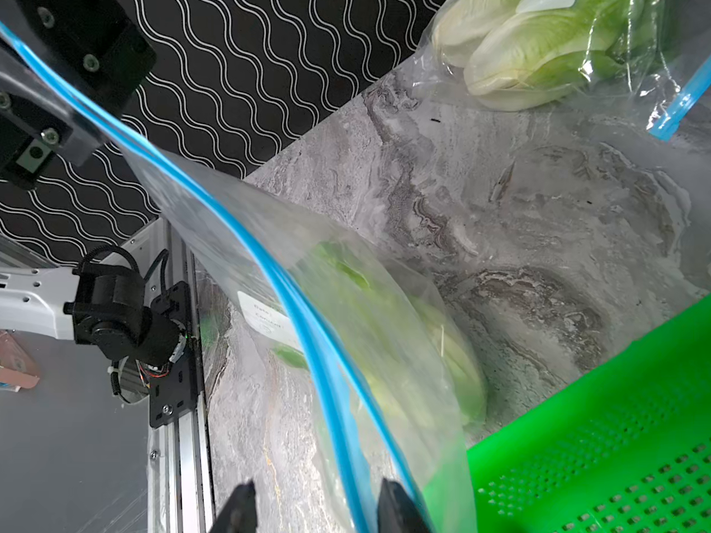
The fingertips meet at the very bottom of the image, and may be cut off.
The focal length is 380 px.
Q1. Is the tool tip closer to the green basket at pixel column 676, row 493 or the bagged chinese cabbage at pixel column 627, row 34?
A1. The green basket.

